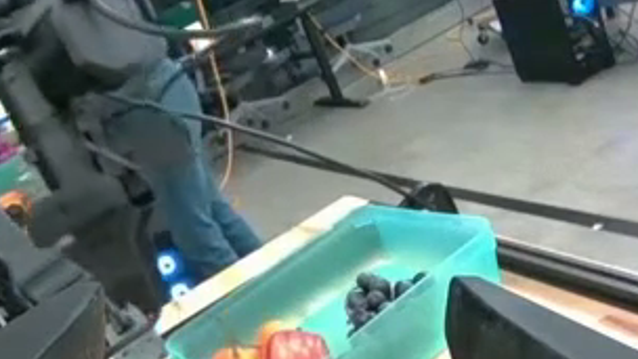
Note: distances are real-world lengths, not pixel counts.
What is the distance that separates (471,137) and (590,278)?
2930 millimetres

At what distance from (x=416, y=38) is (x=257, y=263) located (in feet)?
15.671

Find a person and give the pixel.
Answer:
(185, 143)

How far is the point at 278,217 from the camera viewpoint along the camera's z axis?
136.59 inches

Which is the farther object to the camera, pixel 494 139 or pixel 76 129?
pixel 494 139

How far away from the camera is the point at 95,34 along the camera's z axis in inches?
17.31

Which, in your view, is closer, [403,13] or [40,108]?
[40,108]

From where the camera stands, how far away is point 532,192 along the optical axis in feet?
8.788

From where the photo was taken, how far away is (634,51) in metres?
3.507

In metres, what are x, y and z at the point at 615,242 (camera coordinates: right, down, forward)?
(0.877, 0.191, 2.172)

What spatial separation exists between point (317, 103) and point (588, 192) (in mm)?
2983

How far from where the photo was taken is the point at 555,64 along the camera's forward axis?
3581mm

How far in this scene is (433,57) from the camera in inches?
197.21

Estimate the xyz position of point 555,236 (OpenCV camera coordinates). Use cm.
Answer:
(75.5, 18.7, 233.6)

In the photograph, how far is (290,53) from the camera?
5.019m

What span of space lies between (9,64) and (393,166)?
3.073 meters

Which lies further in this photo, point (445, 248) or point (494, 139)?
point (494, 139)

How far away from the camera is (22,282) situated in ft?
1.974
